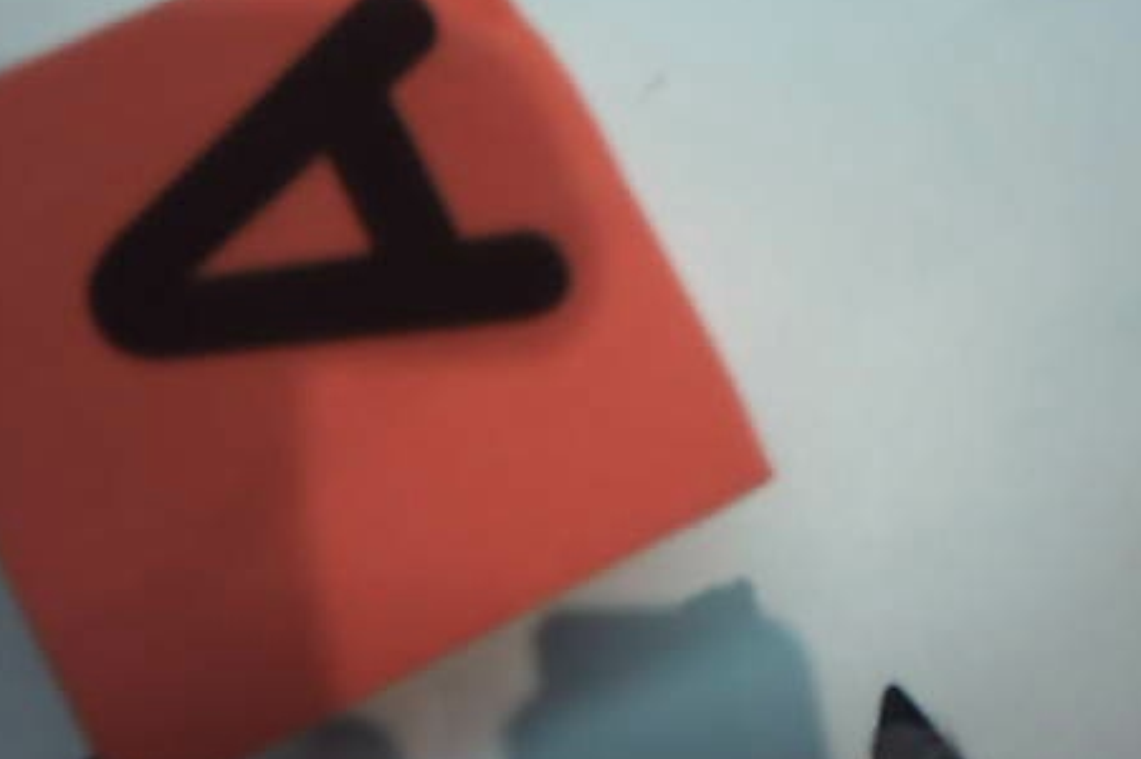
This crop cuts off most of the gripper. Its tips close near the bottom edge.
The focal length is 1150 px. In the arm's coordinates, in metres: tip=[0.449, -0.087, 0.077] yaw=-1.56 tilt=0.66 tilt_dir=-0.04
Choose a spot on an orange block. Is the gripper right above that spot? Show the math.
Orange block: pixel (294, 330)
Spot straight below the gripper: (554, 655)
Gap right in the picture ≈ -0.017 m
Gap up in the picture ≈ 0.031 m
Picture right, in the arm's axes = (cos(yaw), sin(yaw)) = (cos(-1.56), sin(-1.56)) = (0.011, -1.000)
Picture up, in the arm's axes = (-sin(yaw), cos(yaw)) = (1.000, 0.011)
Move = gap right × picture right + gap up × picture up = -0.017 × (0.011, -1.000) + 0.031 × (1.000, 0.011) = (0.031, 0.017) m
Target = tip + move = (0.449, -0.087) + (0.031, 0.017) = (0.480, -0.070) m
Distance to move = √(0.031² + 0.017²) = 0.035 m
Lined up (within 0.02 m)? 0.035 ≥ 0.02, so no
